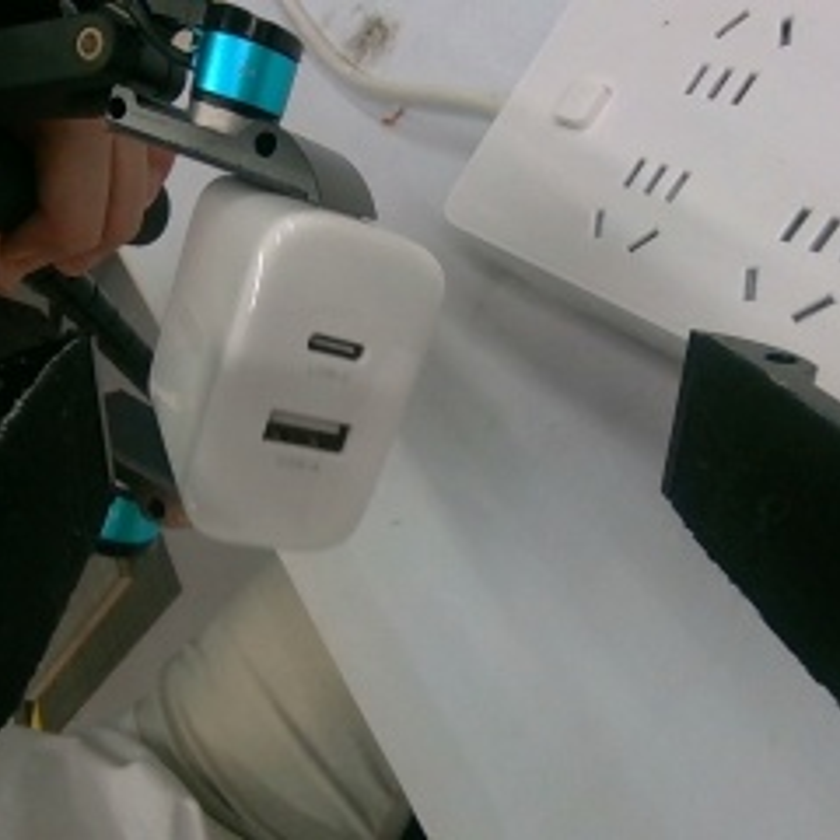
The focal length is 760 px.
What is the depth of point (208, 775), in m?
0.424
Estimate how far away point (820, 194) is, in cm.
15.3
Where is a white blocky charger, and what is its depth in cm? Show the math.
Position in the image: (306, 299)
Endpoints: (226, 540), (332, 214)
Size in the image = √((332 - 226)² + (540 - 214)²) = 343 px
True size ≈ 4.8 cm
Distance from the camera = focal length × true size / size in the image = 760 × 4.8 / 343 = 10.6 cm
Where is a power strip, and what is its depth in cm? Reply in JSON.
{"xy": [778, 166], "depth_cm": 16.1}
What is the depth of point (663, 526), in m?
0.184
